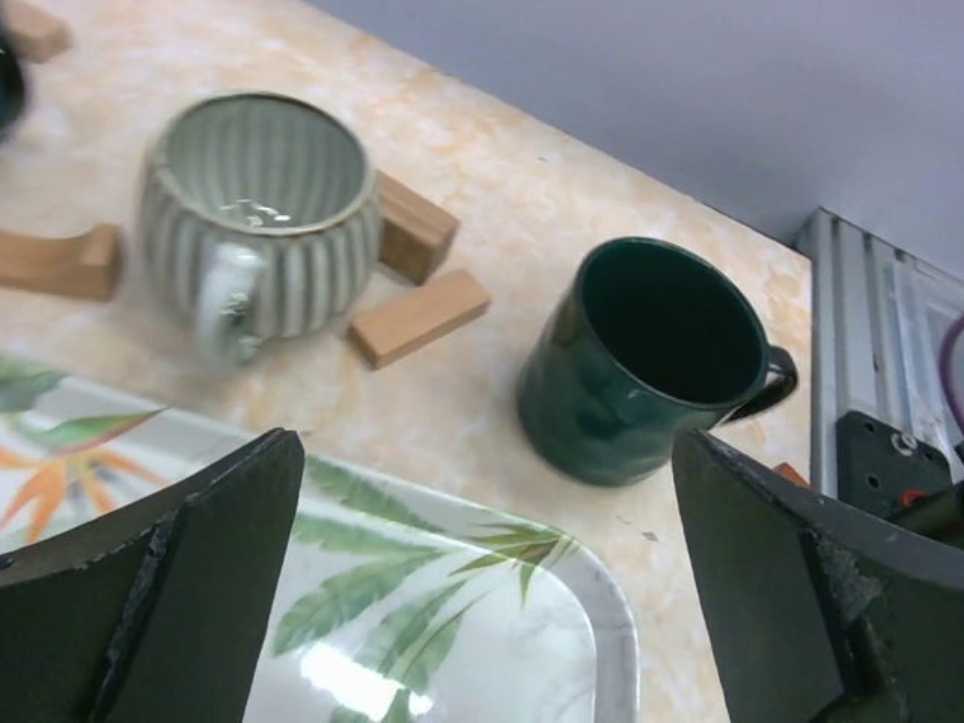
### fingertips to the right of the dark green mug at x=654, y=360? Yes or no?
no

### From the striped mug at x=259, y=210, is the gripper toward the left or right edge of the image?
right

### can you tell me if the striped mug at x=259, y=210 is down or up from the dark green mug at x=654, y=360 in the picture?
up

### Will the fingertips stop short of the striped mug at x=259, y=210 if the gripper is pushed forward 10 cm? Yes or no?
yes

